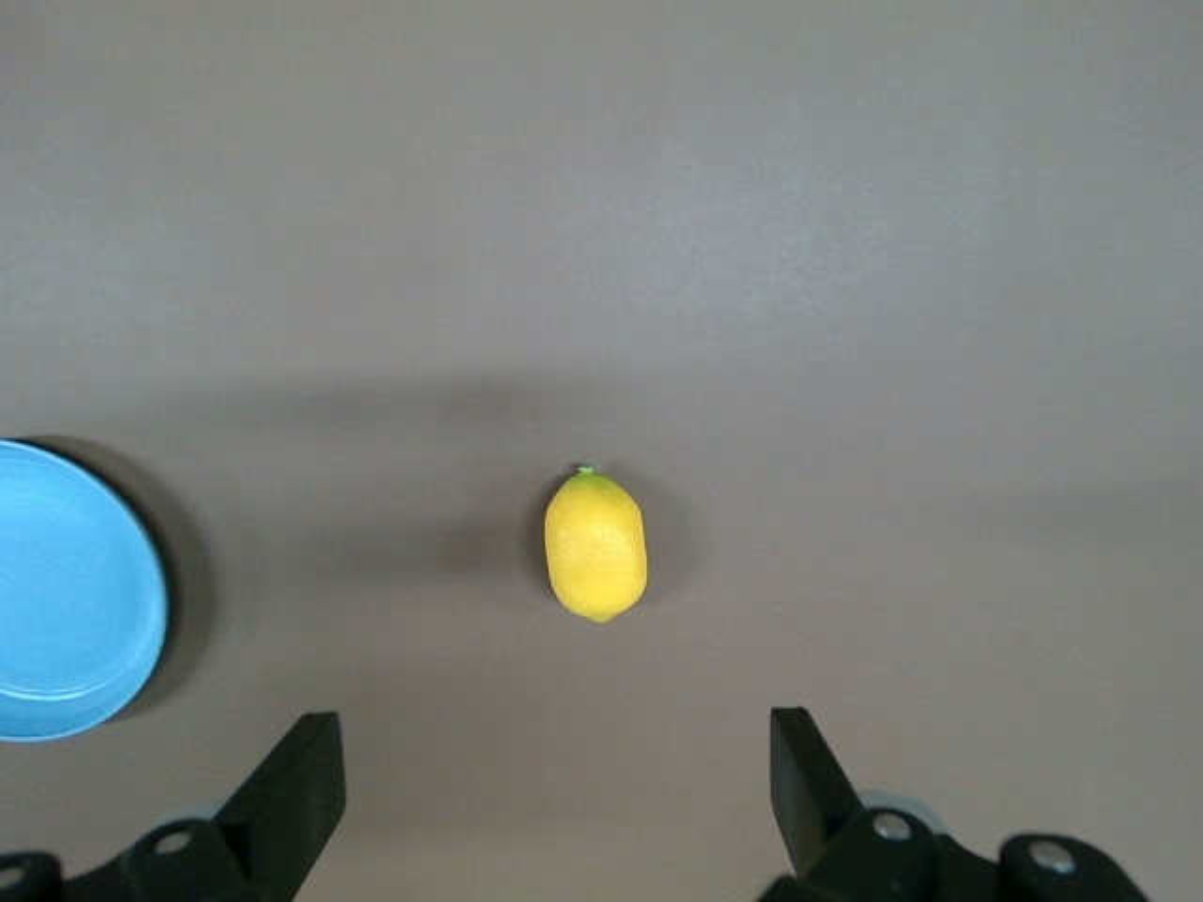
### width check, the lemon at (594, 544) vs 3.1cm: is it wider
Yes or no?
yes

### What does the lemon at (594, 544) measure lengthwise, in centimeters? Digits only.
8.6

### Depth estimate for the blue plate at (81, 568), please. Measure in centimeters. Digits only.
46.5

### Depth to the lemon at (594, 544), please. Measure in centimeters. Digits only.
41.0

